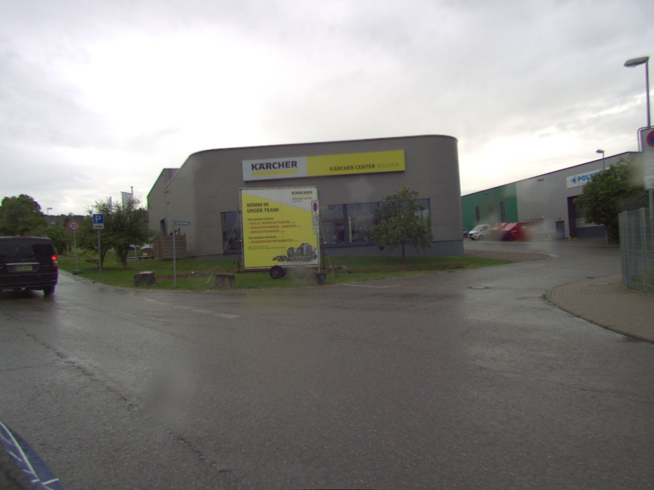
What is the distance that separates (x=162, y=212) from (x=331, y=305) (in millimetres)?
42325

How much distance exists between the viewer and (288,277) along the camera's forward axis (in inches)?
798

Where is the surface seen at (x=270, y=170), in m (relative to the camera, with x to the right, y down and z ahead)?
(-4.11, -5.34, 30.20)

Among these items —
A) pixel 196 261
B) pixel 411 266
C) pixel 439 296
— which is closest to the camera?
pixel 439 296

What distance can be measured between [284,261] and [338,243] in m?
11.6

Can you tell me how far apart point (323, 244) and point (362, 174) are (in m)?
12.4

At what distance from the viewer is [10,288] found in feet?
38.2

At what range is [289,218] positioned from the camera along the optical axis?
19062 millimetres

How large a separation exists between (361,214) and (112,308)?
41.8 metres

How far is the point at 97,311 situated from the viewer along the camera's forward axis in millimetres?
9891

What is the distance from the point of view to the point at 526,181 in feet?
172

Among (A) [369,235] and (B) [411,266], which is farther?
(A) [369,235]

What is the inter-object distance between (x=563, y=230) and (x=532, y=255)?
2203cm

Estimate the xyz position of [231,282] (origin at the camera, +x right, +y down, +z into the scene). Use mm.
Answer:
(-3511, 1355, 15283)

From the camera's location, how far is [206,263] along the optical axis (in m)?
28.0

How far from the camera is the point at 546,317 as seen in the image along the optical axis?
8.10m

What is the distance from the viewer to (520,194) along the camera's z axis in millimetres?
53432

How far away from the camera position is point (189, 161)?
3219 centimetres

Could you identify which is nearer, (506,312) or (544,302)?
(506,312)

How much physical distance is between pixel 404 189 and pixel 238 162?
12502mm

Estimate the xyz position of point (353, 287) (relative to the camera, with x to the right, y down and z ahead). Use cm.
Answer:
(98, 149, 1468)

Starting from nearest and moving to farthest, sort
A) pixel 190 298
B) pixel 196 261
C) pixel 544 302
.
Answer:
1. pixel 544 302
2. pixel 190 298
3. pixel 196 261
